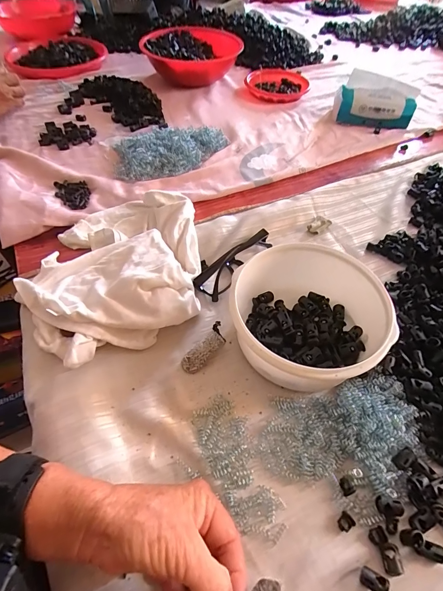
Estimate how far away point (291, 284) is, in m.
0.305
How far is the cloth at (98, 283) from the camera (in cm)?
42.0
